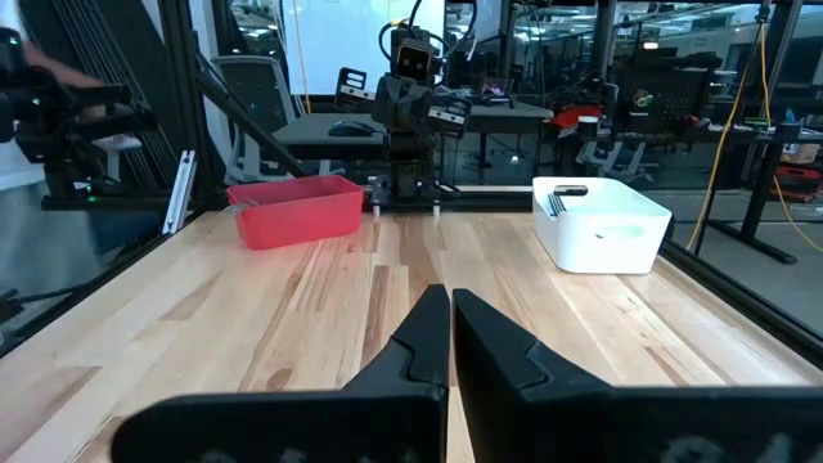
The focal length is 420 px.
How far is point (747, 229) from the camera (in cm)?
302.0
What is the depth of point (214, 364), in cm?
36.3
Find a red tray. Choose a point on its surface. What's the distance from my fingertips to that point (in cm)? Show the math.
Where the fingertips would meet: at (459, 301), depth ≈ 10.9 cm
Red tray: at (304, 210), depth ≈ 60.2 cm
Forward = object depth - fingertip depth = 60.2 - 10.9 = 49.3 cm
Right of the fingertips ≈ -17.7 cm
Down from the fingertips ≈ -4.8 cm
Total distance = √(forward² + right² + down²) = √(49.3² + (-17.7)² + (-4.8)²) = 52.6 cm
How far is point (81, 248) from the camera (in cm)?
141.9
